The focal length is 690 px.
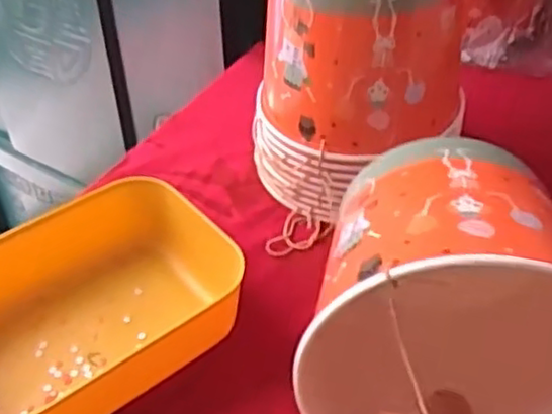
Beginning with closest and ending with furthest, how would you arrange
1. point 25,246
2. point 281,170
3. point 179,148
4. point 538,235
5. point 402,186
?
point 538,235 → point 402,186 → point 25,246 → point 281,170 → point 179,148

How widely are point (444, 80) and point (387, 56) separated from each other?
0.07 metres

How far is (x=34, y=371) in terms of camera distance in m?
0.45

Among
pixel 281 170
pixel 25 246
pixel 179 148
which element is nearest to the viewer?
pixel 25 246

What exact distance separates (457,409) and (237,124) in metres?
0.36

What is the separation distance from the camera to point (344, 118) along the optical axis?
0.48 metres

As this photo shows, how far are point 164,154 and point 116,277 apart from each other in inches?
6.57

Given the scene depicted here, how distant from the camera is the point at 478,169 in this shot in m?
0.38

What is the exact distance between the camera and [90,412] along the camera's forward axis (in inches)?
15.73

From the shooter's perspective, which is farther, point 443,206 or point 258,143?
point 258,143

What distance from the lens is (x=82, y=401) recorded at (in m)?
0.38

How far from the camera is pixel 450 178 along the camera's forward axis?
14.43 inches

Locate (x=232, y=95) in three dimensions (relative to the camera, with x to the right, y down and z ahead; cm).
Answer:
(-4.4, -11.2, 68.6)

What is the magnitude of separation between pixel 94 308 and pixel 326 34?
0.25 m

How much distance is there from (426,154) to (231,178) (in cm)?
22.8

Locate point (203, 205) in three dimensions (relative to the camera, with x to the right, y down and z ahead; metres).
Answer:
(-0.060, -0.001, 0.565)

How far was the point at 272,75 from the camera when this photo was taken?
0.52 m

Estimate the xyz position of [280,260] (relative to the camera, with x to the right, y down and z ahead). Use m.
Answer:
(0.003, 0.039, 0.512)

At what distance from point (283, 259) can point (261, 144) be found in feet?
0.33

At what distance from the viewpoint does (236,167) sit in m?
0.61

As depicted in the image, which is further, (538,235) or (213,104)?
(213,104)

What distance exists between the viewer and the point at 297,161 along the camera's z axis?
524 millimetres

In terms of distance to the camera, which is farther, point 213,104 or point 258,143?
point 213,104
